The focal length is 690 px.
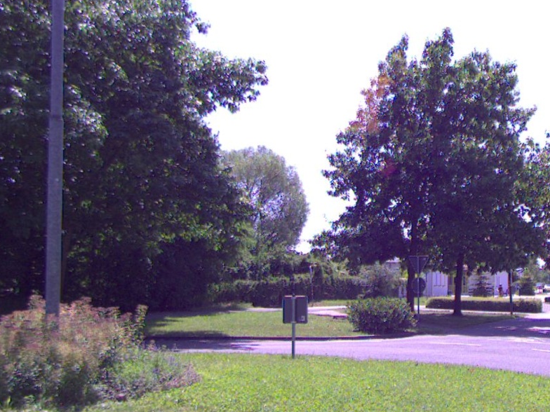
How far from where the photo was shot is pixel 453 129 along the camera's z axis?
100ft

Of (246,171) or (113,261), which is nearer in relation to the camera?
(113,261)

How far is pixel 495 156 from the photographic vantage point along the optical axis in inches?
1303

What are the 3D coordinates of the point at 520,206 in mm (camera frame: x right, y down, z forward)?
(12356, -75, 33542)

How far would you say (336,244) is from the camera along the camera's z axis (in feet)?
117

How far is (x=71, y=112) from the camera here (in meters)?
17.0

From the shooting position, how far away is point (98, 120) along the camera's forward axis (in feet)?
59.6

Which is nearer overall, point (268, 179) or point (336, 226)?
point (336, 226)

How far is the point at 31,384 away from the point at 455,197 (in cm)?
2436

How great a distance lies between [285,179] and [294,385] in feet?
158

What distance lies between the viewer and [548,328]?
23566 mm

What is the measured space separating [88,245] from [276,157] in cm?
2485

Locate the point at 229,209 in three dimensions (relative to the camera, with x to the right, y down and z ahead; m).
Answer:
(-1.30, 0.12, 21.18)

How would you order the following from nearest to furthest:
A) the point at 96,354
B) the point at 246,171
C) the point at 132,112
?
the point at 96,354
the point at 132,112
the point at 246,171

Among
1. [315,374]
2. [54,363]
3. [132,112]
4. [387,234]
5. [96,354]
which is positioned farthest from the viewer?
[387,234]

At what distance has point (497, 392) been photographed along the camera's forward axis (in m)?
7.64

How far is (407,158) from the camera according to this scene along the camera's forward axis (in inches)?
1184

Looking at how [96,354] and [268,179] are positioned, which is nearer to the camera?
[96,354]

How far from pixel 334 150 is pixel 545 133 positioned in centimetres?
1044

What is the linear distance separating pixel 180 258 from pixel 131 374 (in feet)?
86.4

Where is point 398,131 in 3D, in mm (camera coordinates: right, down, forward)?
(5219, -3020, 28888)

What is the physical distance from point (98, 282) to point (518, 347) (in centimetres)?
2051

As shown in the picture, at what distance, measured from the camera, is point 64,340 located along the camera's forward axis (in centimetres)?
655
